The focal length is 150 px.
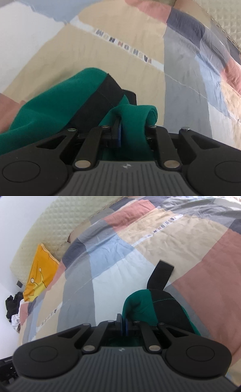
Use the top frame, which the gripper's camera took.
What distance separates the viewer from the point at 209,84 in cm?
45.3

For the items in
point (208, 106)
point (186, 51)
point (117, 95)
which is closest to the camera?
point (117, 95)

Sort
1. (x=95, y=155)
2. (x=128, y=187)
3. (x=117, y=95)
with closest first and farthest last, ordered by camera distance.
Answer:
(x=128, y=187), (x=95, y=155), (x=117, y=95)

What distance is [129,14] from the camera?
1.331 feet

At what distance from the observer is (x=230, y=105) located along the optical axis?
490 millimetres

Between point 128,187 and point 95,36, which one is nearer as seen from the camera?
point 128,187

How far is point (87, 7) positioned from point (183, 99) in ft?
1.05

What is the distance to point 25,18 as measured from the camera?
218 mm

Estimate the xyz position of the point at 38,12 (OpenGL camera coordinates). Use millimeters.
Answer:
(-173, 170, -242)

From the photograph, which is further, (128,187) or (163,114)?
(163,114)

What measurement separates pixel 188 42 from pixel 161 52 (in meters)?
0.20

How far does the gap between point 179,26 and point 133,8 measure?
19.7cm

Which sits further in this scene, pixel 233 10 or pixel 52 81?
pixel 233 10

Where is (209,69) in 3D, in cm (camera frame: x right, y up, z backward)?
(35.1, 10.4, -51.6)

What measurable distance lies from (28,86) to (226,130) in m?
0.50

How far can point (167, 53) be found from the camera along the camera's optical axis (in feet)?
1.31

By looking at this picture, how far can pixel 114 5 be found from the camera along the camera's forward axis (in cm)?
39.2

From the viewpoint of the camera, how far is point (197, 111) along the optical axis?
12.73 inches

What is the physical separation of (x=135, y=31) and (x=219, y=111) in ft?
1.14

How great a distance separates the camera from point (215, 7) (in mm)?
642

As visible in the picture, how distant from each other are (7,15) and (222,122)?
1.961ft

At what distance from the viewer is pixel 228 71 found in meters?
0.55

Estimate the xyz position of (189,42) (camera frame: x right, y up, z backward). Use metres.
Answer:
(0.259, 0.204, -0.497)
